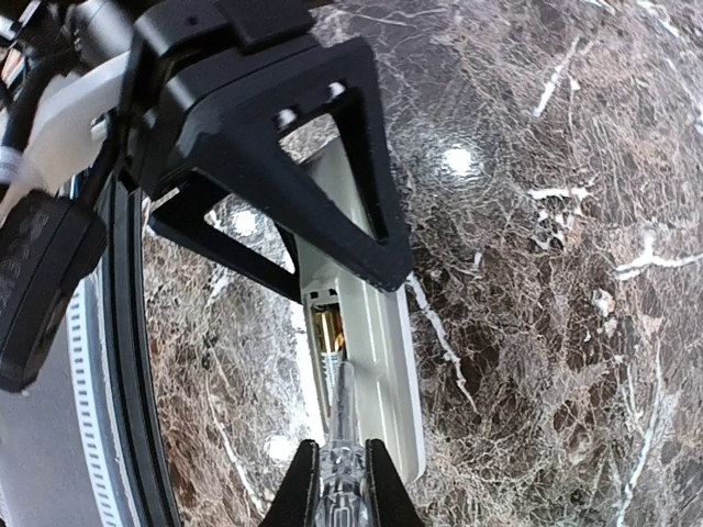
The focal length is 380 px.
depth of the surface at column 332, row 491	68 millimetres
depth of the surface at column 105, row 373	289 millimetres
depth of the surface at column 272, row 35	81 millimetres
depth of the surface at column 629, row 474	159 millimetres
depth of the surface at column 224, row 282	262 millimetres
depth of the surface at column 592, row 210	190 millimetres
